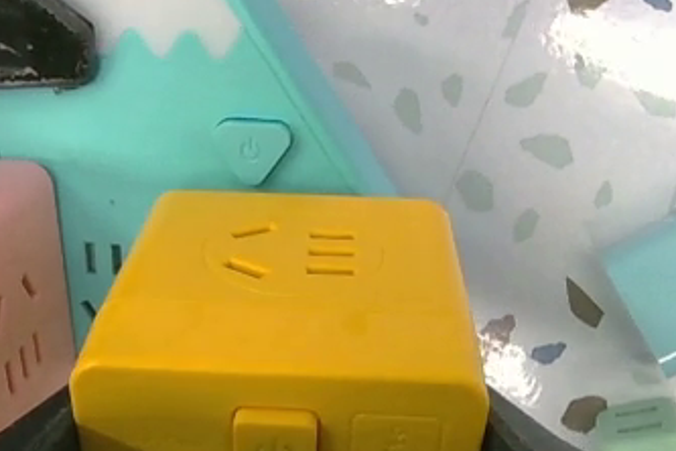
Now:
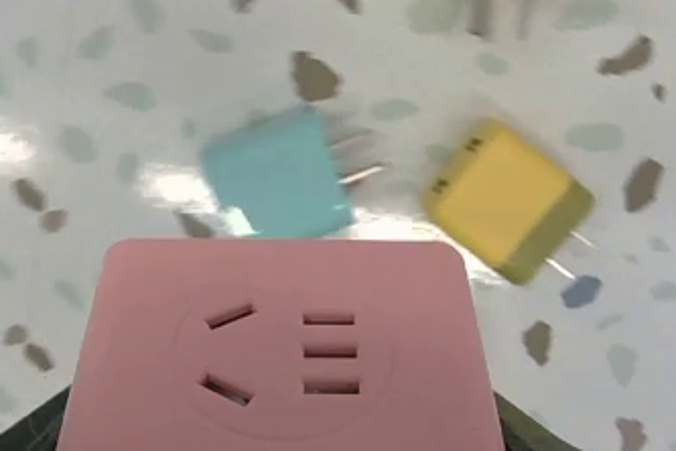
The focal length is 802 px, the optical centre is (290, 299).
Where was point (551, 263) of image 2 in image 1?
out of view
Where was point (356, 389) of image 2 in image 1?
moved
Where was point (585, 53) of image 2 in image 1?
out of view
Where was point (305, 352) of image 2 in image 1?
moved
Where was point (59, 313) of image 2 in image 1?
hidden
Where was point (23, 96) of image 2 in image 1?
[434, 133]
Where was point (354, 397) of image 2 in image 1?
moved
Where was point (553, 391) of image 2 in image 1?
out of view
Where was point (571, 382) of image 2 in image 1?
out of view
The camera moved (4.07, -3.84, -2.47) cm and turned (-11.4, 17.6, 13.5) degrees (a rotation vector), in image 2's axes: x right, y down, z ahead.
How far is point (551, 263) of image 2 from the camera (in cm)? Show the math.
Same point in image 1: out of view, so can't triangulate
Estimated depth ≈ 30.7 cm
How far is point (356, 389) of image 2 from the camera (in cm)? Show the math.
Same point in image 1: it moved, so can't triangulate
Estimated depth ≈ 11.1 cm
